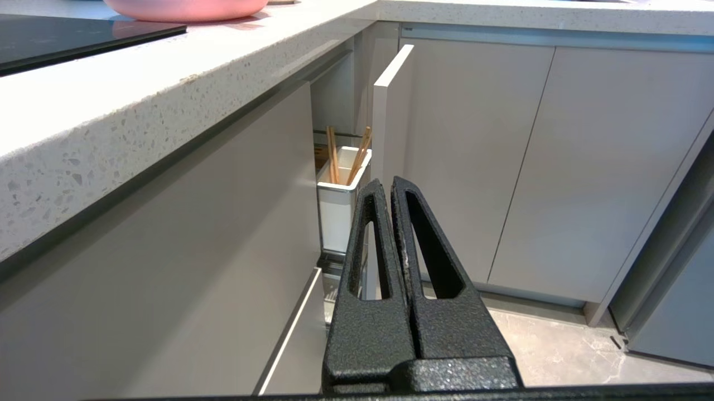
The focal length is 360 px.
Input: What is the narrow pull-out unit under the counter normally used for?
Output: Storing kitchen items
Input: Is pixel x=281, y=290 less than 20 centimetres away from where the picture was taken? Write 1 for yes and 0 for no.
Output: 0
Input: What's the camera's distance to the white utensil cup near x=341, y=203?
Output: 64.2 centimetres.
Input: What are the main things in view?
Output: Speckled white countertop, grey cabinets, open pull-out drawer, white container with wooden sticks, part of a pink object, black cooktop, tiled floor, black gripper
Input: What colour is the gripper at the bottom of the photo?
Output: The gripper is black.
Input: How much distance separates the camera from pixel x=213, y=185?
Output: 30.0 centimetres.
